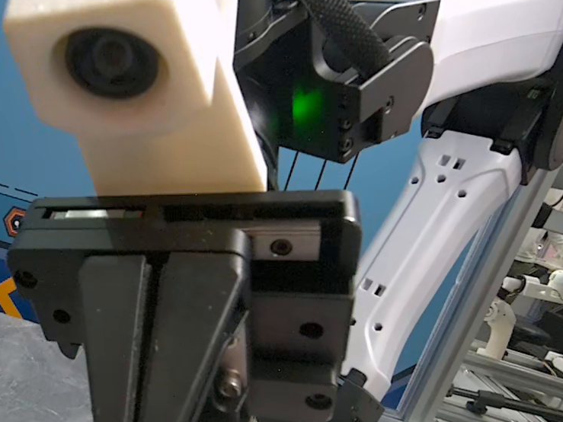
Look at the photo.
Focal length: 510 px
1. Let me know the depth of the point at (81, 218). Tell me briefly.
15 centimeters, roughly.
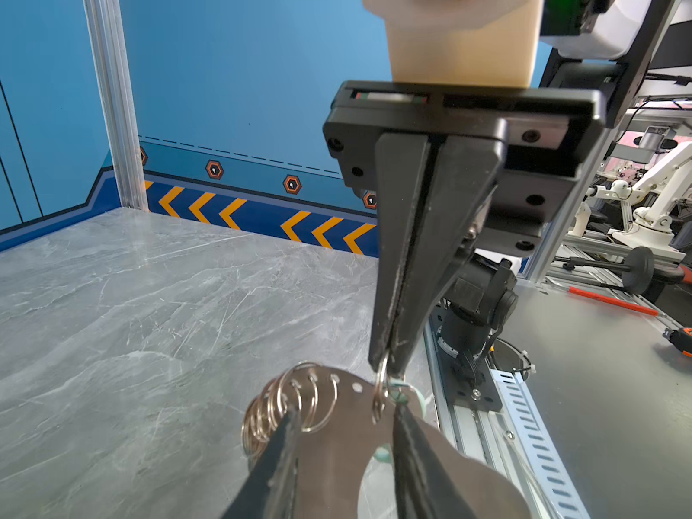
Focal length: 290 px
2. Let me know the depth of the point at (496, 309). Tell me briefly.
36 centimeters, roughly.
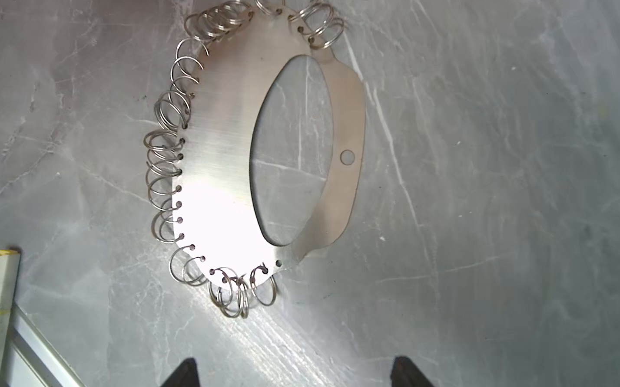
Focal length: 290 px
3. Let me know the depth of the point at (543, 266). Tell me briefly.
17 centimeters, roughly.
